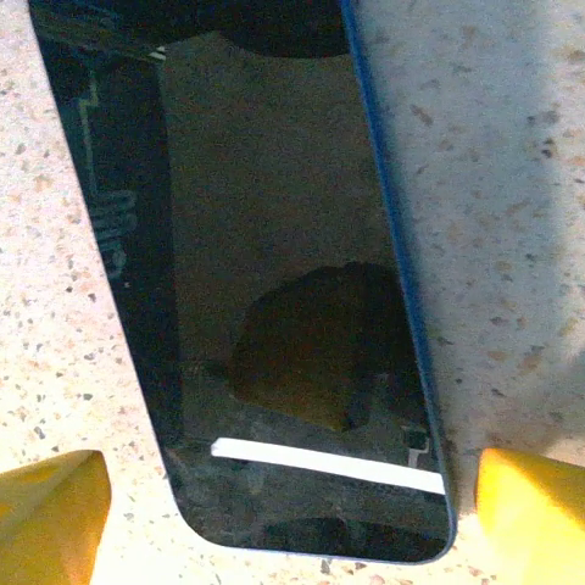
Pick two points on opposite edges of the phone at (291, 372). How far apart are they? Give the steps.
Physical size ≈ 12.3 cm
Opposite edges: (198, 34), (342, 556)
Size in pixels = sqrt((342 - 198)^2 + (556 - 34)^2) = 541 px
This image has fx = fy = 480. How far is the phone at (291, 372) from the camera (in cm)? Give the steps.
Distance = focal length * physical size / size in pixels = 480 * 12.3 / 541 = 10.9 cm
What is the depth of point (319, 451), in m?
0.11
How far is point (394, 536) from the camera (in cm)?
10.8
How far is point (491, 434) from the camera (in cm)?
9.5
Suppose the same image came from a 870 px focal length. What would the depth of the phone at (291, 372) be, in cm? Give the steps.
Distance = focal length * physical size / size in pixels = 870 * 12.3 / 541 = 19.8 cm
